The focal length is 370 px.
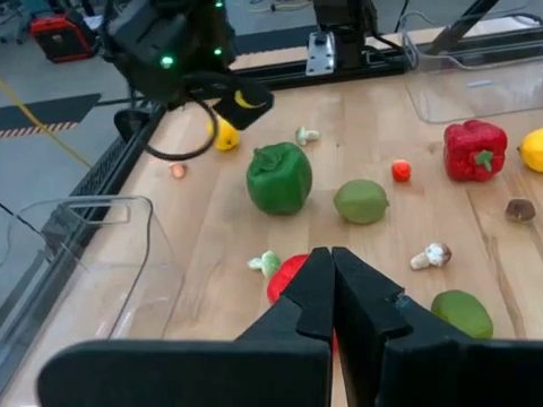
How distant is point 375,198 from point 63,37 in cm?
433.1

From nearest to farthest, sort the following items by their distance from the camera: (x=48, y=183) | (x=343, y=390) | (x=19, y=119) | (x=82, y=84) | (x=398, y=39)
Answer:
(x=343, y=390) < (x=398, y=39) < (x=48, y=183) < (x=19, y=119) < (x=82, y=84)

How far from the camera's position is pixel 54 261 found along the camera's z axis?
0.469 meters

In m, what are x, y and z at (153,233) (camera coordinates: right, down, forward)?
(-0.153, 0.039, 0.490)

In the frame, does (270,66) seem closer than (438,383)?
No

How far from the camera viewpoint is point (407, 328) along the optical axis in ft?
0.197

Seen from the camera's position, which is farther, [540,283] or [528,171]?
[528,171]

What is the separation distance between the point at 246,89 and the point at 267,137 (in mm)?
163

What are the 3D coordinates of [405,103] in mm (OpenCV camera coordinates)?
(218, -163, 582)

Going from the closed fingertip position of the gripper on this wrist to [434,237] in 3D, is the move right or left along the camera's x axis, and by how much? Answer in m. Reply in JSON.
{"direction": "right", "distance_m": 0.162}

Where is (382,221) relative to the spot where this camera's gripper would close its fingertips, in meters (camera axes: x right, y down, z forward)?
(0.114, 0.000, 0.315)

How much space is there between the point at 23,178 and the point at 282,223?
2.588 meters

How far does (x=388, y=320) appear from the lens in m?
0.063

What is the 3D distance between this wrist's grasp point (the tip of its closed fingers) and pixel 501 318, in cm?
29.0

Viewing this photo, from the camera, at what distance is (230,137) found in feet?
1.923

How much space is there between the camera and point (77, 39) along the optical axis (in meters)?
3.772

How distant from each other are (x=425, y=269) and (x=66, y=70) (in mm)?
4270

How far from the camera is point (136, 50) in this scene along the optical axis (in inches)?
12.81

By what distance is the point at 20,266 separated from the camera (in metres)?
0.448

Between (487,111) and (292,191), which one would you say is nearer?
(292,191)

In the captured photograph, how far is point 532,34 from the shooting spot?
0.626 meters

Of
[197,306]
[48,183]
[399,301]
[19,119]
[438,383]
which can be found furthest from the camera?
[19,119]

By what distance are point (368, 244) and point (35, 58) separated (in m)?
4.970

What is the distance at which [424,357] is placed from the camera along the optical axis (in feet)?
0.143

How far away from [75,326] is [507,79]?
68.5cm

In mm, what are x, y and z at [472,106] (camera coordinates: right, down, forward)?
(302, -146, 530)

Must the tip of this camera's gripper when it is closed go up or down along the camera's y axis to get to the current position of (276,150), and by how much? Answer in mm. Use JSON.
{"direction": "up", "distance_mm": 82}
